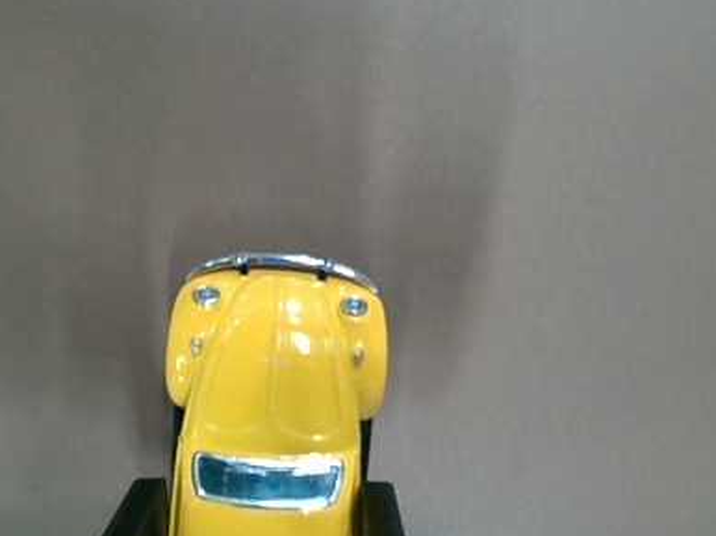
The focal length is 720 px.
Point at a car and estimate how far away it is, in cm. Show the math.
Location: (269, 501)
Endpoints: (172, 476), (360, 480)
Apparent span = sqrt((360 - 172)^2 + (480 - 476)^2) = 188 px
True span: about 3.7 cm
Depth = focal length * true span / apparent span = 720 * 3.7 / 188 = 14.2 cm
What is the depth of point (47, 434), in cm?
17.0
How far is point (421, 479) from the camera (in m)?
0.18
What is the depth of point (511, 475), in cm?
17.6
